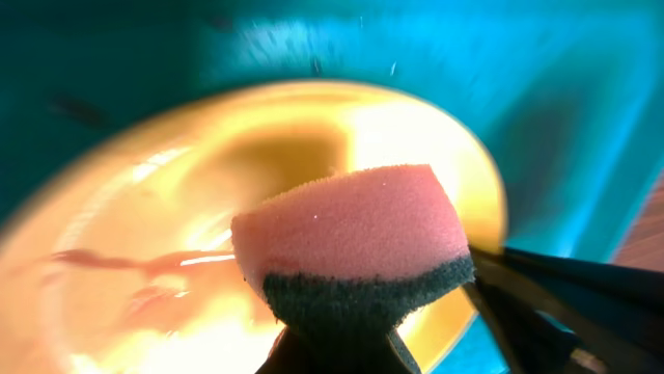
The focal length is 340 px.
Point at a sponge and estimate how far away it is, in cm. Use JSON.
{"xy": [351, 245], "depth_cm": 6.8}
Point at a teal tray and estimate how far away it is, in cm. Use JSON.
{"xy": [541, 69], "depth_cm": 13.6}
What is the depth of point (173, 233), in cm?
11.2
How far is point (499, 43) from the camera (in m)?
0.12
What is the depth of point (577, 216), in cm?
19.8
